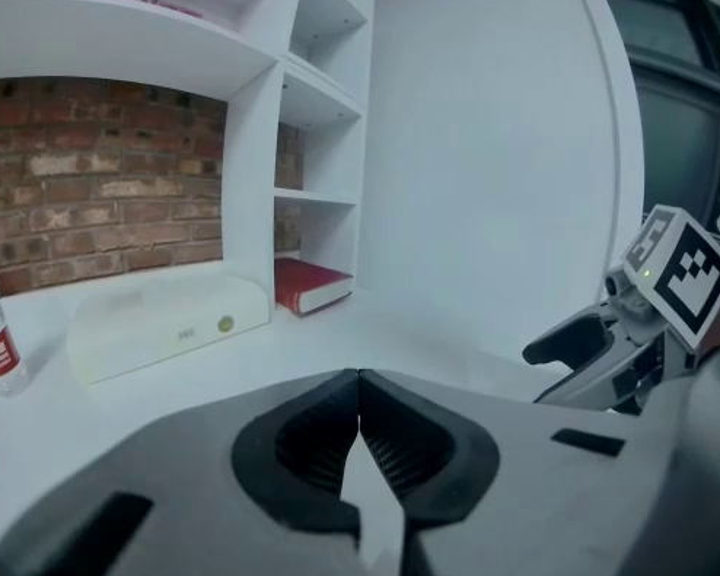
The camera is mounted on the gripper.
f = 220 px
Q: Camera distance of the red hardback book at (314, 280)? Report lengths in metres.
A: Approx. 0.496m
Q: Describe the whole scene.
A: A gripper with closed black fingers points over a white surface, with a second gripper carrying black-and-white markers on the right. Behind them are white shelves against a brick wall, with a red book in the bottom compartment. A long cream-coloured object and part of a bottle are on the left.
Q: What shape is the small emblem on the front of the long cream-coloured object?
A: It's round.
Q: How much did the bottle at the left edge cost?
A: I can't tell the bottle's price from the photo.
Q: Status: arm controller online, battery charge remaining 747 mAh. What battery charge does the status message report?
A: 747 mAh
